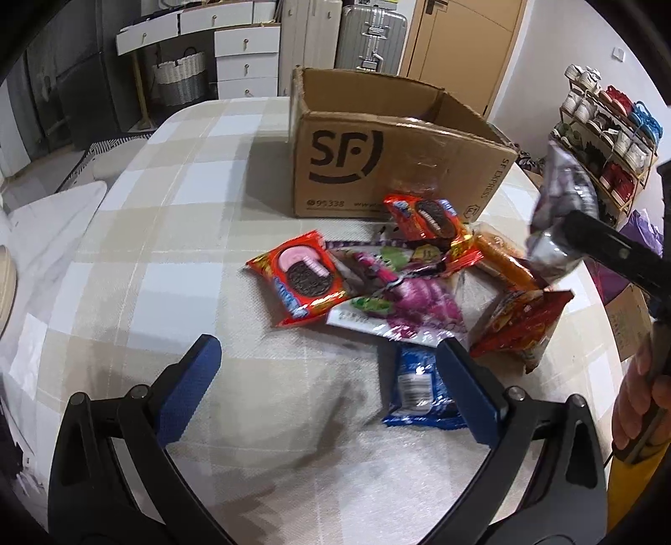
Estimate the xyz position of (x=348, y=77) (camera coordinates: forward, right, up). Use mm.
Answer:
(299, 29, 274)

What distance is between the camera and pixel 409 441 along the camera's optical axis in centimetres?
13.6

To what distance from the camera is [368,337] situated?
18.3 centimetres

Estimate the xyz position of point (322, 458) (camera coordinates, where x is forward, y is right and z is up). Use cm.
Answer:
(12.7, -0.4, -11.9)

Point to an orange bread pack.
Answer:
(503, 263)

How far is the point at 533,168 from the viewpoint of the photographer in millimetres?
1738

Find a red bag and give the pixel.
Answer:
(524, 323)

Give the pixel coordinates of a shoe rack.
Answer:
(604, 138)

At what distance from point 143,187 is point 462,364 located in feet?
1.300

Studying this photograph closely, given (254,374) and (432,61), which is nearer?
(254,374)

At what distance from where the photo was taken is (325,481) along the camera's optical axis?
0.384 feet

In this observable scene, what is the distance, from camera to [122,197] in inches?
10.56

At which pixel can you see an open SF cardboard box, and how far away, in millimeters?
(369, 159), 210 millimeters

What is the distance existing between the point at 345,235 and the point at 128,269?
0.224m

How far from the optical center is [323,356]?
17.1cm

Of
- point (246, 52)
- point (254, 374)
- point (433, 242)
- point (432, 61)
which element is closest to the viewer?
point (254, 374)

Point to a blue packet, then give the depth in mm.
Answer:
(414, 385), 151 mm

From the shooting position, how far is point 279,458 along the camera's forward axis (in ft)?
0.407

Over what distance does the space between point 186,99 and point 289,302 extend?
2.095 metres

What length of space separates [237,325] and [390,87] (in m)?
0.376

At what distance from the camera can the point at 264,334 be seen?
17.7 cm

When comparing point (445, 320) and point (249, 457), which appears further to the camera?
point (445, 320)
